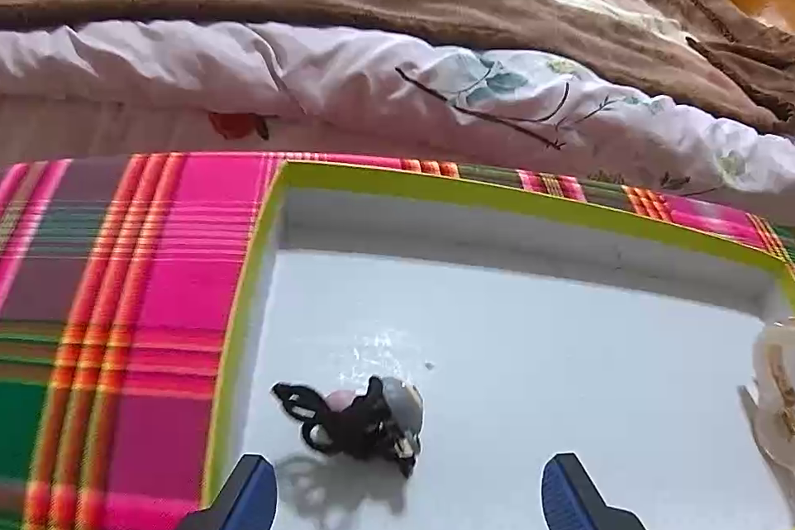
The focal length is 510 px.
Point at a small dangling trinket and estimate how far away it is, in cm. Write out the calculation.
Location: (378, 423)
Opposite edges: (273, 389), (418, 433)
Size in the image = √((418 - 273)² + (433 - 389)²) = 152 px
Actual size ≈ 4.3 cm
Depth = focal length · actual size / size in the image = 510 · 4.3 / 152 = 14.4 cm
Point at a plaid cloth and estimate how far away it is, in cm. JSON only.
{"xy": [35, 401], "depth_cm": 14.2}
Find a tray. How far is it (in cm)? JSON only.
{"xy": [544, 322], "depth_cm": 20.9}
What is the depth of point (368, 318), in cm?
19.2
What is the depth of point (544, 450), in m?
0.173
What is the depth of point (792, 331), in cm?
18.0
